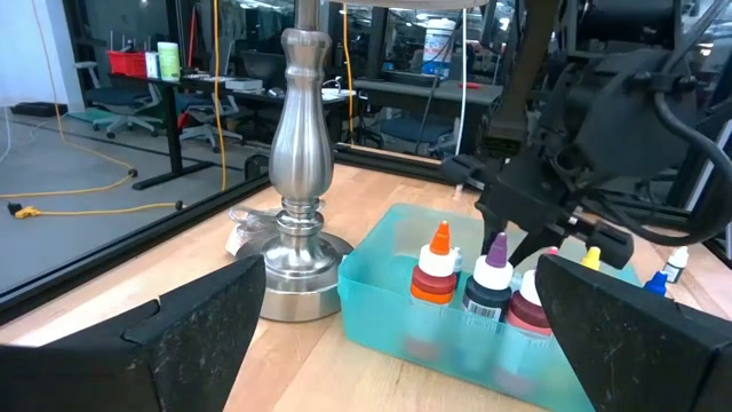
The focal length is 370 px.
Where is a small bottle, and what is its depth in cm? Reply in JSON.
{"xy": [486, 298], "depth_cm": 28.4}
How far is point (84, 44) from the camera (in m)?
3.36
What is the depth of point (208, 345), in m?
0.08
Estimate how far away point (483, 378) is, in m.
0.29
